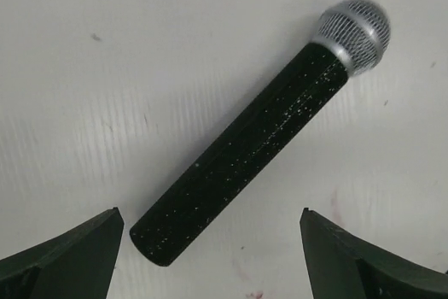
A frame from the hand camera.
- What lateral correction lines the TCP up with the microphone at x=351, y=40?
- Right 9.0 cm.
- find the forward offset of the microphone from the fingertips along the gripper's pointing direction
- 12.8 cm.
